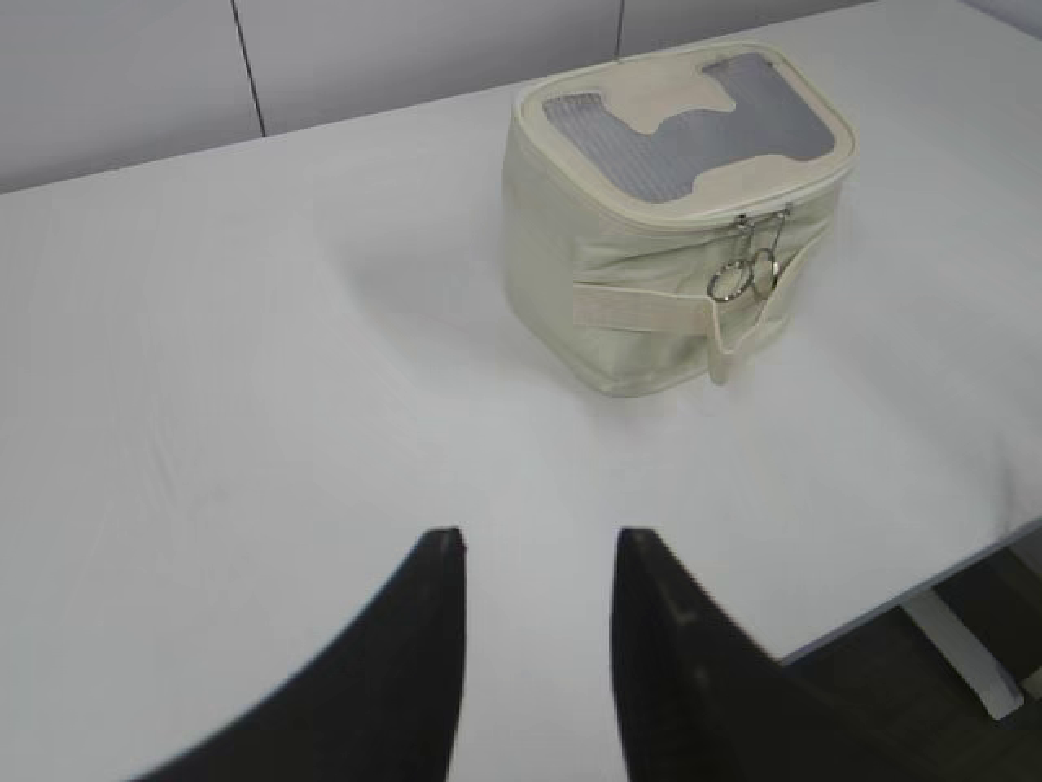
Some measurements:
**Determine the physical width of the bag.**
18.4 cm

